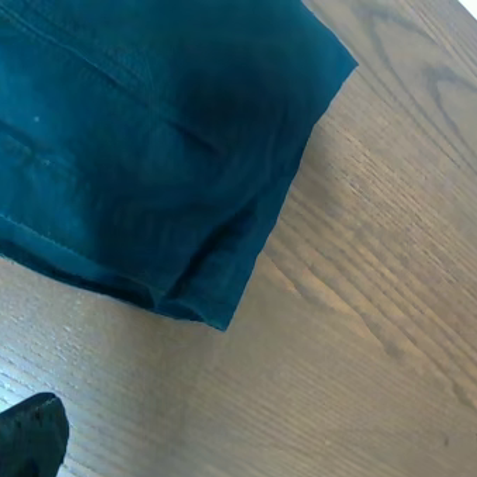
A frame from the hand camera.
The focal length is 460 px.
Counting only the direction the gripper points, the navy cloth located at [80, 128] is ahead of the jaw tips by 18.4 cm.
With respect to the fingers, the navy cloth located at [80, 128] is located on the left.
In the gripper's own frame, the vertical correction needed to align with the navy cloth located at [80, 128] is 2.4 cm up.
